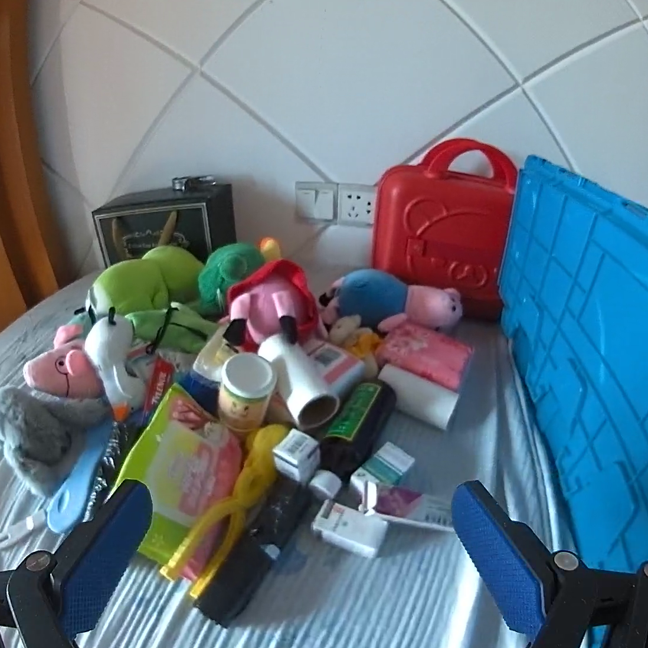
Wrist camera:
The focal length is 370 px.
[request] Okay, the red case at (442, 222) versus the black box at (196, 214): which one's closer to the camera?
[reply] The red case
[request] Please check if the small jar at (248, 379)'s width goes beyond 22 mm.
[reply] Yep
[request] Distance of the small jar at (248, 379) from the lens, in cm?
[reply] 33.5 cm
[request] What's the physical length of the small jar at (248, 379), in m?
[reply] 0.084 m
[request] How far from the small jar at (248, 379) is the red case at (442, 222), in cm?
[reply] 36.7 cm
